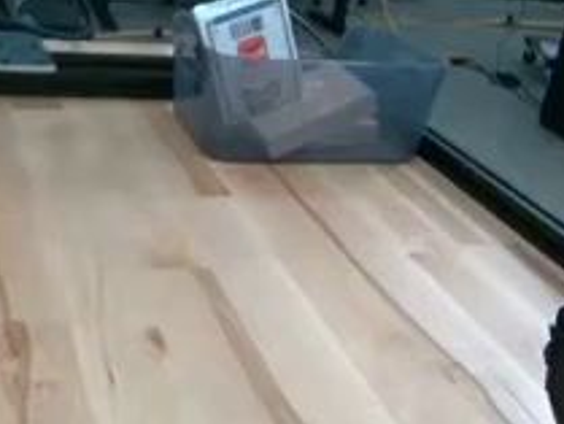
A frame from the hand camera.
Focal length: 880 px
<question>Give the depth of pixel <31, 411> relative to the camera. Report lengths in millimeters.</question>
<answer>~361 mm</answer>
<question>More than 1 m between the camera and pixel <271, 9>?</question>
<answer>no</answer>
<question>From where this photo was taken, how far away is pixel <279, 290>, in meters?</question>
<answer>~0.491 m</answer>
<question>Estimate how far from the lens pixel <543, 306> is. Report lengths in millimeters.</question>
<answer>~524 mm</answer>
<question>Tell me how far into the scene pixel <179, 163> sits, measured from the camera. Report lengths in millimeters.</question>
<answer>~635 mm</answer>
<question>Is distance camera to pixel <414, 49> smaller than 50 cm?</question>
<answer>no</answer>
